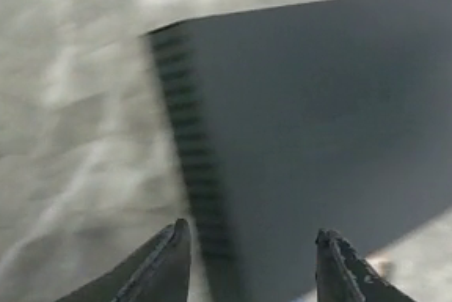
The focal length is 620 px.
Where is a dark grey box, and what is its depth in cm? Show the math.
Pixel: (320, 115)
Edge pixels: (300, 4), (359, 249)
Span in the image = sqrt((359 - 300)^2 + (249 - 4)^2) = 252 px
Physical span ≈ 9.3 cm
Distance = focal length * physical span / span in the image = 620 * 9.3 / 252 = 22.9 cm
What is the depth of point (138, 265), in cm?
11.4
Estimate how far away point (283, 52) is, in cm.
21.2
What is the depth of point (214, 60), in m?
0.193
